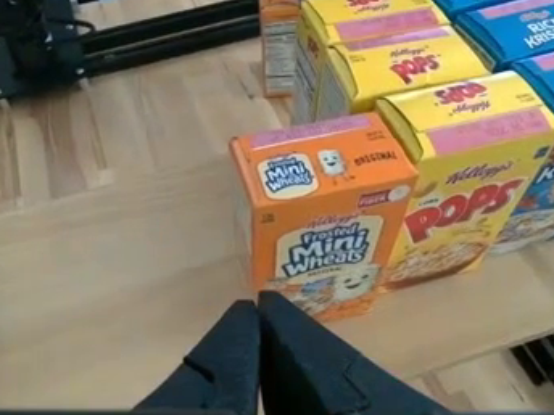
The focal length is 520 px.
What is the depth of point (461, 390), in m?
0.424
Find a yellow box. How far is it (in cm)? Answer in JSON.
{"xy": [396, 63], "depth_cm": 25.9}
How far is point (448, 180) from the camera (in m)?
0.237
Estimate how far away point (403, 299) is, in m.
0.318
